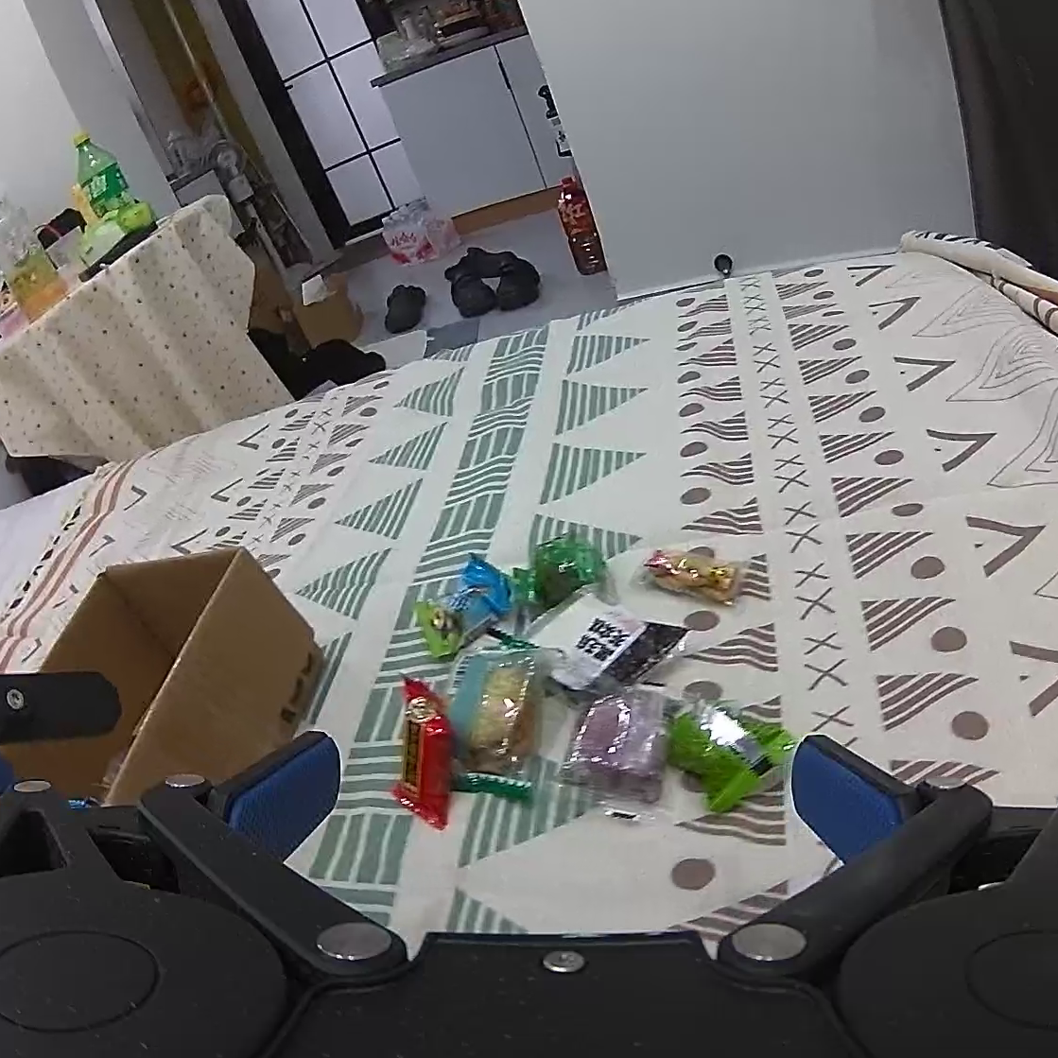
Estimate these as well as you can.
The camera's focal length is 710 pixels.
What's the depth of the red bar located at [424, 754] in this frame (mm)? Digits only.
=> 304
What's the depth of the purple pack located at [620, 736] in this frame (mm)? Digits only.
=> 285
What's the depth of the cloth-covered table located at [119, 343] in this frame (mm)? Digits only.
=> 870
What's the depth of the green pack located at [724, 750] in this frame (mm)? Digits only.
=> 268
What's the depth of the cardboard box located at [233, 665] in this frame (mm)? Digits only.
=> 336
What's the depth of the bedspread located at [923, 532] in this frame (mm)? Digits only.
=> 335
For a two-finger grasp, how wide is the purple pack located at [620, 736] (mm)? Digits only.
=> 38
